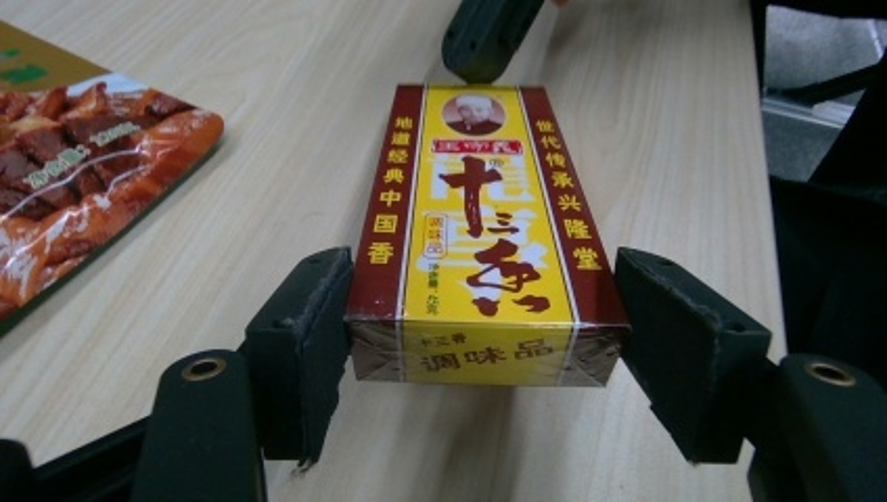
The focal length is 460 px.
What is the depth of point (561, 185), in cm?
11.3
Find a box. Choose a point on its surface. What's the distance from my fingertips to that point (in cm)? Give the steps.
Where the fingertips would meet: pixel (482, 281), depth ~ 11.4 cm
Box: pixel (484, 306), depth ~ 8.2 cm
Ahead = object depth - fingertip depth = 8.2 - 11.4 = -3.2 cm
Right of the fingertips ~ -0.2 cm
Down from the fingertips ~ 0.3 cm
Straight-line distance = sqrt(ahead**2 + right**2 + down**2) = sqrt((-3.2)**2 + (-0.2)**2 + 0.3**2) = 3.2 cm
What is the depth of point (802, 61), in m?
1.235
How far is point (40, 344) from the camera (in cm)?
14.1
